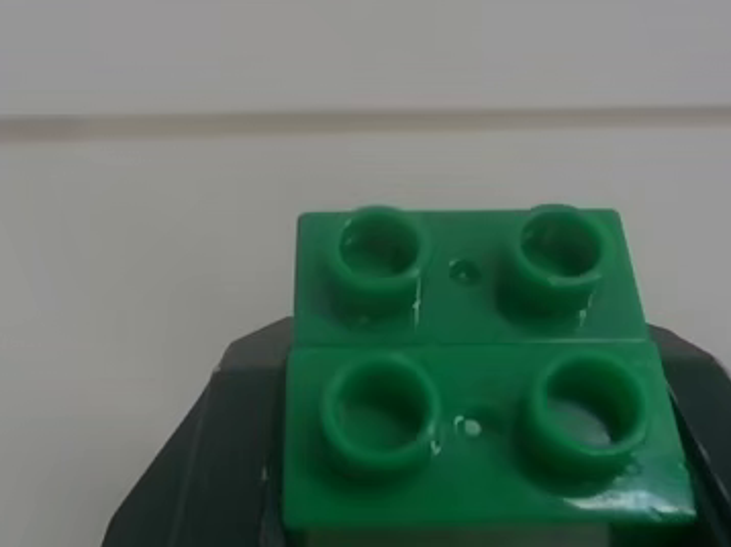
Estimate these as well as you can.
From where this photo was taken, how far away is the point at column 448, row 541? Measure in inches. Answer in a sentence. The distance from the camera to the point at column 448, row 541 comes out to 2.6 in.
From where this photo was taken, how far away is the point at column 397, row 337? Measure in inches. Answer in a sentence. The distance from the camera to the point at column 397, row 337 comes out to 2.9 in.
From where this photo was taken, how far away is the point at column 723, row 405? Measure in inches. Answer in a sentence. The distance from the camera to the point at column 723, row 405 comes out to 2.8 in.
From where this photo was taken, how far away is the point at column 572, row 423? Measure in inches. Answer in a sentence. The distance from the camera to the point at column 572, row 423 comes out to 2.7 in.
